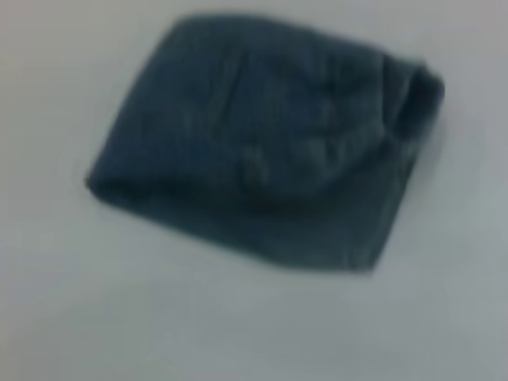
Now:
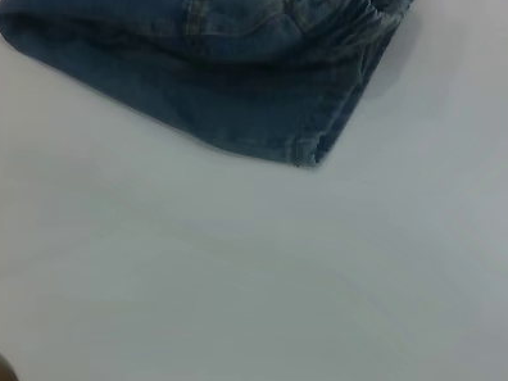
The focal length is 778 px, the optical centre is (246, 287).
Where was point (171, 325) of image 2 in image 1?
out of view
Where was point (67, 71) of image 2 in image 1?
[151, 215]
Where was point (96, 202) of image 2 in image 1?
[191, 326]
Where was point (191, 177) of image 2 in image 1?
[266, 293]
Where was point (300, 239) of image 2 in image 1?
[366, 337]
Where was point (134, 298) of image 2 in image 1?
out of view
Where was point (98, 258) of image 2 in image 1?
[199, 376]
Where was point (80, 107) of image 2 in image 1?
[165, 244]
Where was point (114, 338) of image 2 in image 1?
out of view
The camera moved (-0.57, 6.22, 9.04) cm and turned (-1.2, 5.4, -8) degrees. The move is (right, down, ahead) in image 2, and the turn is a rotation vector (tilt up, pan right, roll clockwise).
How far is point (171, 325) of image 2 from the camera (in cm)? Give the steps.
Same point in image 1: out of view, so can't triangulate
Depth by eye ≈ 45.6 cm
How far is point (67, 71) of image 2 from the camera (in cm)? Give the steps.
Same point in image 1: (151, 215)
Lens distortion: small
Corrected for the turn = (151, 215) rotated by (1.2, -5.4, 8) degrees = (88, 179)
Parallax in y = 179 - 71 = 108 px
Pixels from centre = 179 - 287 = -108 px
Depth = (focal length × move down - pixels from centre × move ahead) / parallax = (778 × 6.22 - (-108) × 9.04) / 108 = (4839.16 - (-976.32)) / 108 = 5815.48 / 108 = 53.8 cm
